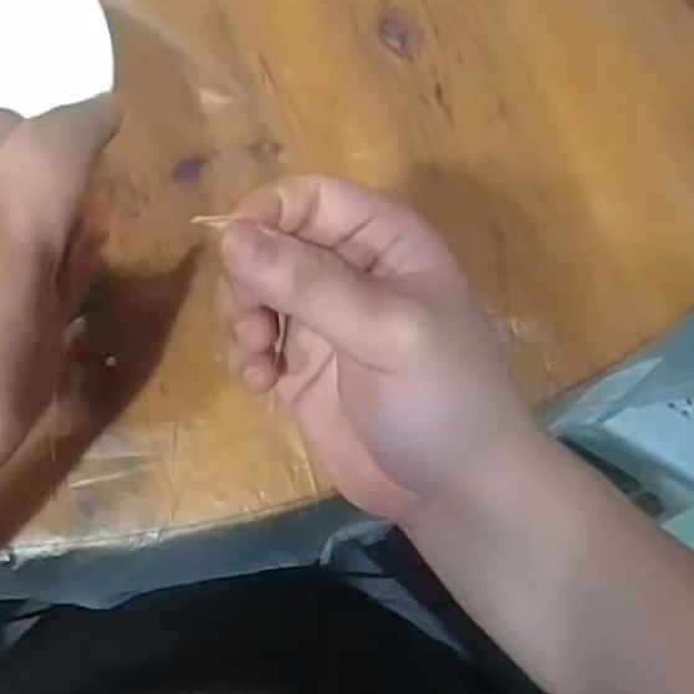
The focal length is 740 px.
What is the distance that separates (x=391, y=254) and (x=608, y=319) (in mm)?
203

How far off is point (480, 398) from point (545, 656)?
0.130 metres

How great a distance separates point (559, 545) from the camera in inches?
11.07

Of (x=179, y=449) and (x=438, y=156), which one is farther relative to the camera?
(x=438, y=156)

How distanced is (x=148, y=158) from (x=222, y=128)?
0.044m

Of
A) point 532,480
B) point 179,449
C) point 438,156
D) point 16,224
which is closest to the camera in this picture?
point 16,224

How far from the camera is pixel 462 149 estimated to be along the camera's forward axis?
1.461 feet

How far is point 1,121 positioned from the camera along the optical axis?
21.2 cm

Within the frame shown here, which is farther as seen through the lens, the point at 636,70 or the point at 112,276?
the point at 636,70

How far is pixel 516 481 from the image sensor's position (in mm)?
269

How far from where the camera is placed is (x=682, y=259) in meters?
0.446

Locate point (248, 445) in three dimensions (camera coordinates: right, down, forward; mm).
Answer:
(-52, 52, 369)

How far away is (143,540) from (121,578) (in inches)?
0.98

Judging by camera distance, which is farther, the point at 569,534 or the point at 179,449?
the point at 179,449

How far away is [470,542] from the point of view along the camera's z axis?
28.7cm

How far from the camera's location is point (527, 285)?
1.402 feet

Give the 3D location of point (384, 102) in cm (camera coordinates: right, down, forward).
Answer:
(1.7, -13.5, 44.4)

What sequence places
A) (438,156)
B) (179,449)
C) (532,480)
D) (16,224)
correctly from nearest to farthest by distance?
(16,224)
(532,480)
(179,449)
(438,156)

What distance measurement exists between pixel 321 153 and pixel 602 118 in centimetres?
16.1

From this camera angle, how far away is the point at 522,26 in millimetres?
472

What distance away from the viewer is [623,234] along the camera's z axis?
44.4cm

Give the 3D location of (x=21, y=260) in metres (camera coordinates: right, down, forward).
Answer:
(-0.088, -0.023, 0.192)

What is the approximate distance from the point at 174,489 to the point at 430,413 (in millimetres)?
168
